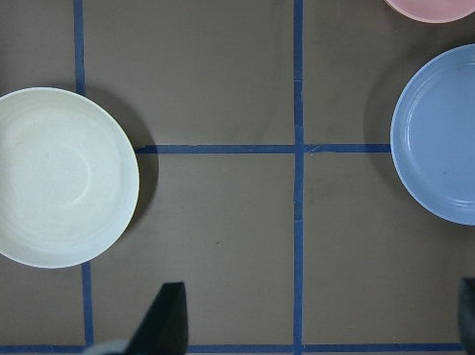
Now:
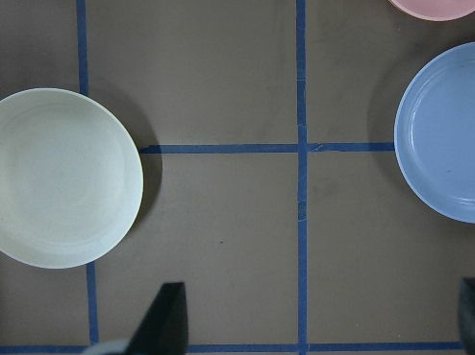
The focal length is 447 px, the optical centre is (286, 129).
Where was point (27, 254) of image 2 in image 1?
[22, 254]
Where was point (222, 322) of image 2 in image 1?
[218, 323]
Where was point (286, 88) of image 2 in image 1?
[282, 89]
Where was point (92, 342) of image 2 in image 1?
[87, 342]
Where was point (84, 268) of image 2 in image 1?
[79, 267]
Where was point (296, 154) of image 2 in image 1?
[293, 155]
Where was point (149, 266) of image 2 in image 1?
[145, 266]
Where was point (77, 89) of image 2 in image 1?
[74, 89]
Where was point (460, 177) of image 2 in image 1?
[455, 179]
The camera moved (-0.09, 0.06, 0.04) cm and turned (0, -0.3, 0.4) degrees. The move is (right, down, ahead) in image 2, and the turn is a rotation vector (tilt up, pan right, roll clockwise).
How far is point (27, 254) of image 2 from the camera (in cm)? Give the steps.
Match in image 1: (22, 254)
Lens distortion: small
Without the rotation = (22, 254) rotated by (0, 0.3, -0.4) degrees = (26, 255)
Disparity in x = 26 − 27 = -1 px, too small to triangulate
Depth ≈ 49.7 cm
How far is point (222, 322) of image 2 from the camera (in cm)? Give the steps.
Match in image 1: (218, 323)
Lens distortion: small
Without the rotation = (218, 323) rotated by (0, 0.3, -0.4) degrees = (222, 323)
Disparity in y = 323 − 322 = 1 px, too small to triangulate
Depth ≈ 52.8 cm
